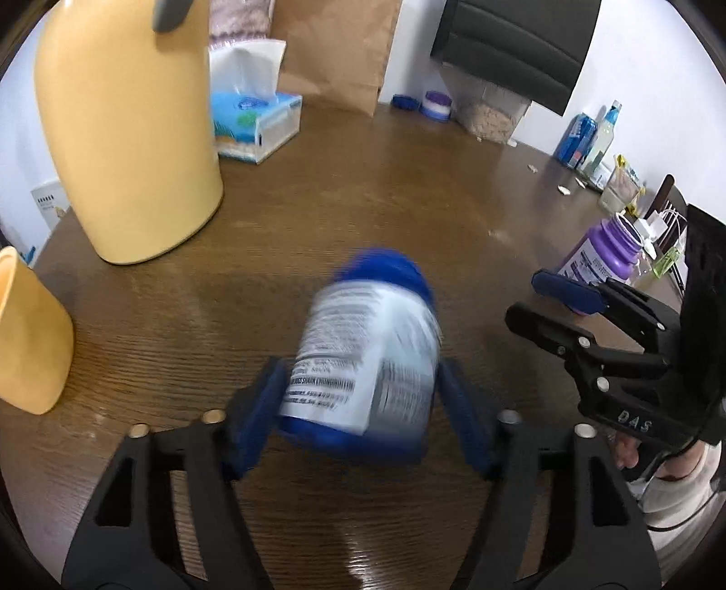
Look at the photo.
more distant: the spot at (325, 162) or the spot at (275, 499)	the spot at (325, 162)
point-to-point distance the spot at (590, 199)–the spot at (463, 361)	59.4 cm
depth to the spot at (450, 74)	42.0 cm
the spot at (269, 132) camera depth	25.3 cm
